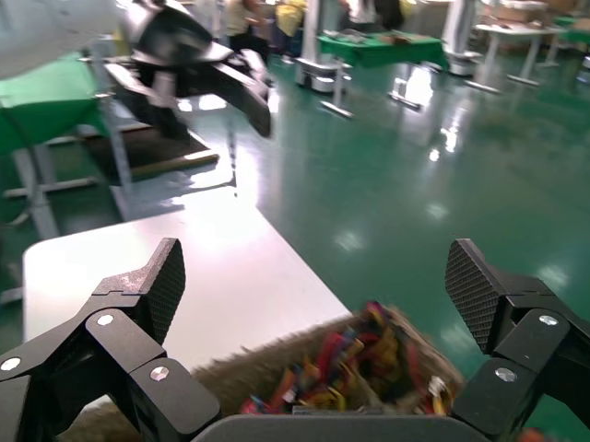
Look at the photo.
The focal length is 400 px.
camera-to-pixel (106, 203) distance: 2.24 metres.
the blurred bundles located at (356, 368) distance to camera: 0.41 metres.
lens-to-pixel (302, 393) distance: 0.37 metres.
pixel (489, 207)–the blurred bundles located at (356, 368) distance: 2.41 metres.
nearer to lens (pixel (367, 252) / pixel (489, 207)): Pixel (367, 252).
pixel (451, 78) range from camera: 5.08 metres.
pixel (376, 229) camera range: 2.30 metres.
